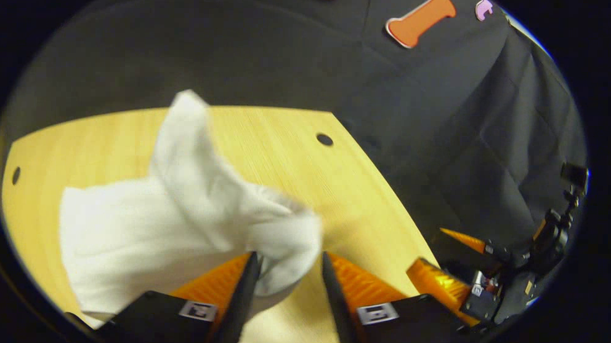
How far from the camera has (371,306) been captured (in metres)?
0.063

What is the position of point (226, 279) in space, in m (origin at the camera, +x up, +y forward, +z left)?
(-0.068, 0.086, 0.042)

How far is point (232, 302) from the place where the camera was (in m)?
0.065

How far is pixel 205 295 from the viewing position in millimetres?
67

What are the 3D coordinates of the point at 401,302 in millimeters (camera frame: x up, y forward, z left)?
(-63, 59, -43)

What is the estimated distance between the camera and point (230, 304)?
6.3cm

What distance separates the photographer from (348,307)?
6.6 cm

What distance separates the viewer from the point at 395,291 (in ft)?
0.240

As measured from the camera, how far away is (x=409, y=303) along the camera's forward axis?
5.7 cm

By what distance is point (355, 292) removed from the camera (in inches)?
3.10

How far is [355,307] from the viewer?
6.5 cm
